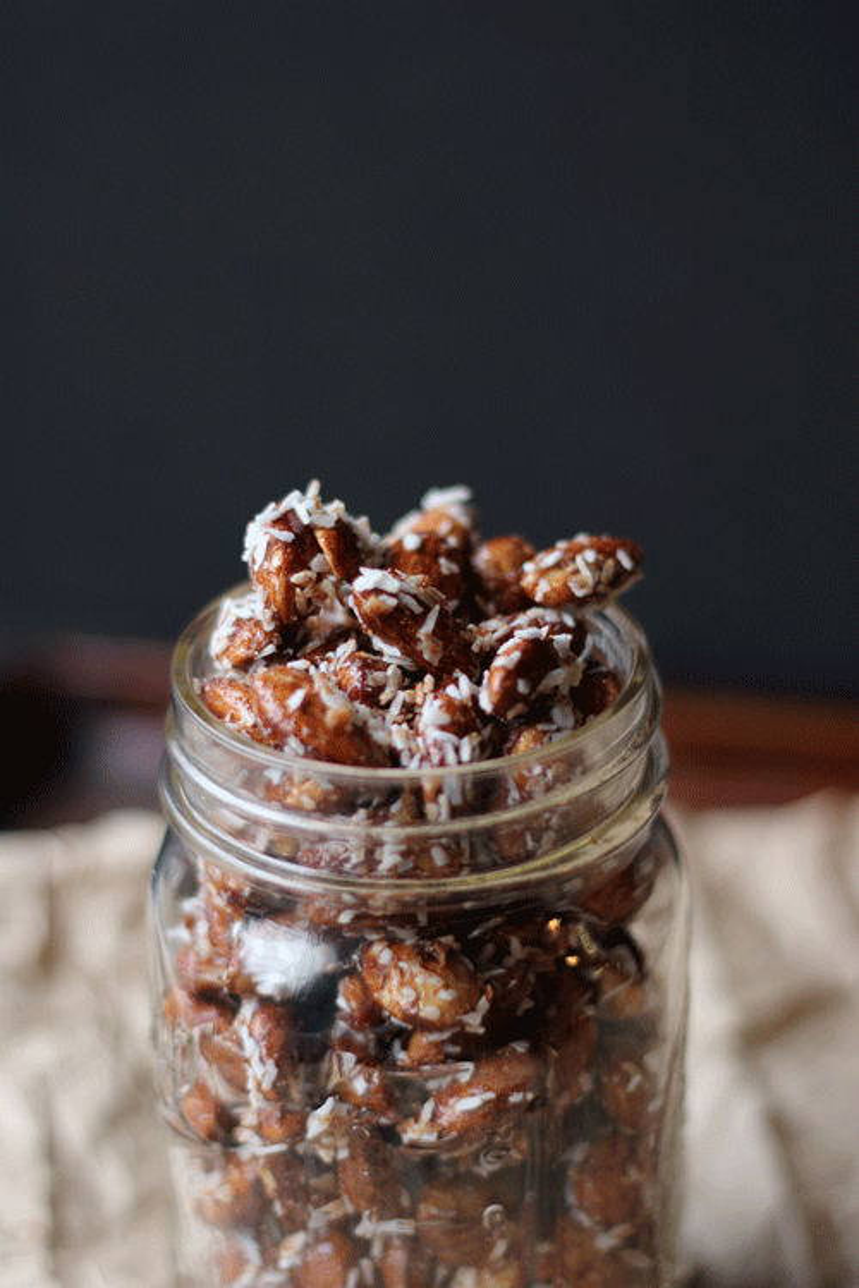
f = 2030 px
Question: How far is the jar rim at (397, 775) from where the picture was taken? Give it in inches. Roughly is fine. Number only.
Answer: 11

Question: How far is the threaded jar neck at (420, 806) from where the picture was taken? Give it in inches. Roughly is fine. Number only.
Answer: 11

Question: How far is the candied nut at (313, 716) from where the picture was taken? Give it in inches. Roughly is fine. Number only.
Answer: 11

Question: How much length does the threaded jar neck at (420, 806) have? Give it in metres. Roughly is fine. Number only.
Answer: 0.07

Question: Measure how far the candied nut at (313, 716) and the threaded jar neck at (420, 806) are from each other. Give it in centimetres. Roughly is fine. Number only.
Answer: 2

